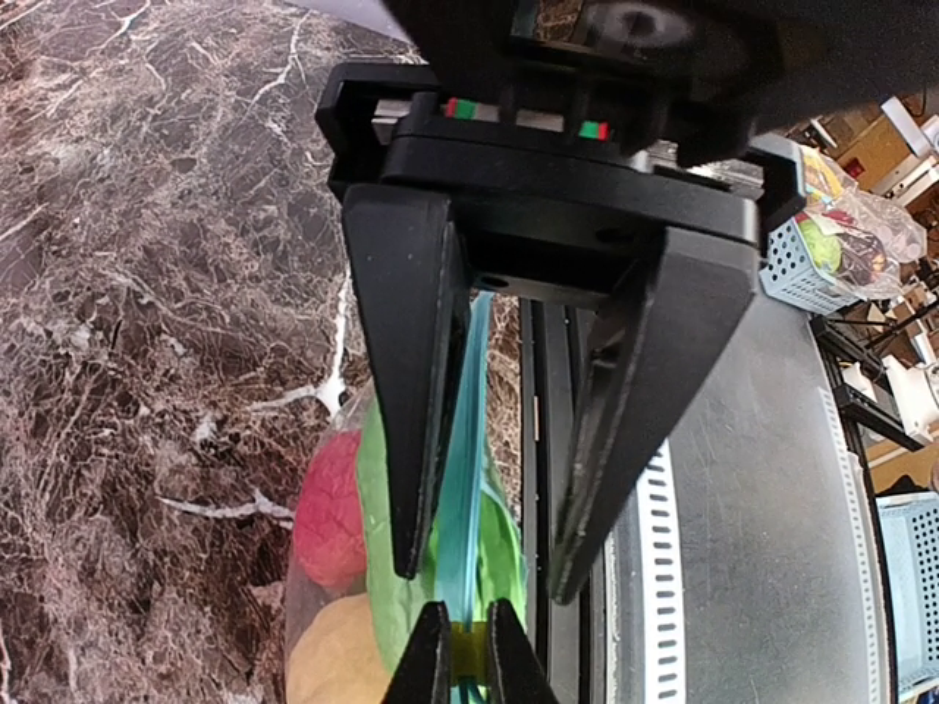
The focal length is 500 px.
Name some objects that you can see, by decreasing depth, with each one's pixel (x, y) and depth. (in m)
1. clear plastic bag: [856, 236], 0.488 m
2. orange vegetable: [336, 660], 0.120 m
3. green plastic object: [396, 603], 0.110 m

